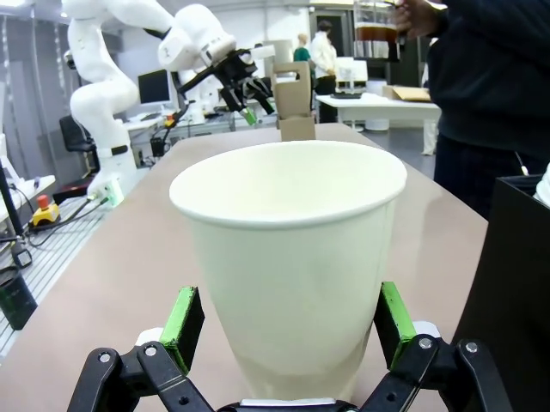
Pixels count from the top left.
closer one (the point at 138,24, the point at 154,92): The point at 138,24.
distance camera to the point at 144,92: 3.07 m.
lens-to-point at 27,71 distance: 2.76 m.
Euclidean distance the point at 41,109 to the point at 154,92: 1.76 m.
